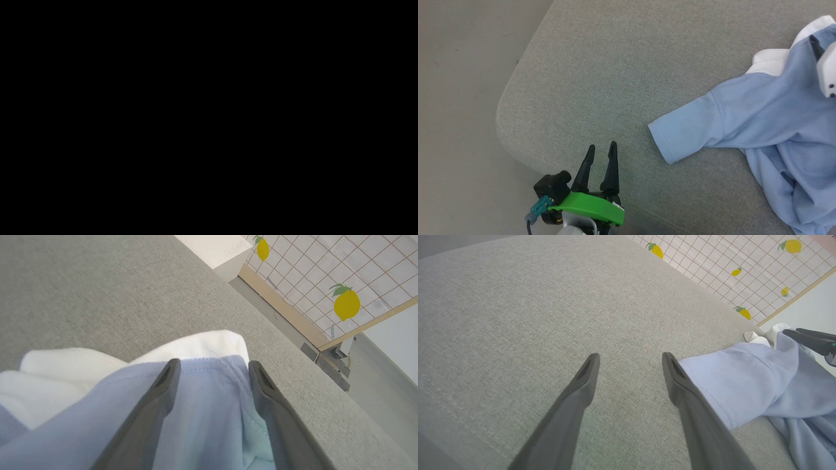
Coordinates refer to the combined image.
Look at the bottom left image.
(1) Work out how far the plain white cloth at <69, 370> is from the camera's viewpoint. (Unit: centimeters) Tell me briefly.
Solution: Measured from the camera, the plain white cloth at <69, 370> is 10.9 centimeters away.
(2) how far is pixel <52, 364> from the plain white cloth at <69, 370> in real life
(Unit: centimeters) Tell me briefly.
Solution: The distance from the plain white cloth at <69, 370> to pixel <52, 364> is 1.0 centimeters.
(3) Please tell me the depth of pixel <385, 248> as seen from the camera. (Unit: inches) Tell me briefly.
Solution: Seen from the camera, pixel <385, 248> lies at a depth of 15.9 inches.
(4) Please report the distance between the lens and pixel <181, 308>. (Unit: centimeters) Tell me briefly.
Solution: Pixel <181, 308> appears at a camera distance of 17.6 centimeters.
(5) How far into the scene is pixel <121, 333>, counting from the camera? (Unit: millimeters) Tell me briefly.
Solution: Relative to the camera, pixel <121, 333> sits at a depth of 145 millimeters.
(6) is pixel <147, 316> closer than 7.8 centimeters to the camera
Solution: nope
